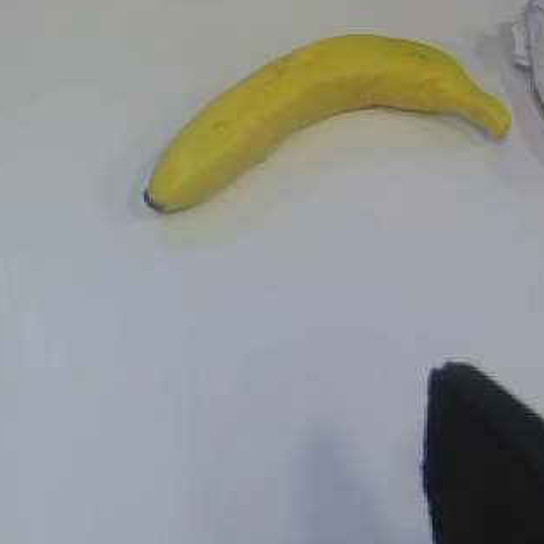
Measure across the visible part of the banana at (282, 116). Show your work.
Real size ≈ 16.7 cm
Edges: (172, 142), (467, 75)
Size in pixels = √((467 − 172)² + (142 − 75)²) = 303 px
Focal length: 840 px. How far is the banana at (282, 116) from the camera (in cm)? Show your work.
Depth = focal length × real size ÷ size in pixels = 840 × 16.7 ÷ 303 = 46.3 cm
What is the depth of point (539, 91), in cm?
47.0
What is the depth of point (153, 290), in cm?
40.6
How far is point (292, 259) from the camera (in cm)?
41.6
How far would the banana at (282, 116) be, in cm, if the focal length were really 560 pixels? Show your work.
Depth = focal length × real size ÷ size in pixels = 560 × 16.7 ÷ 303 = 30.9 cm
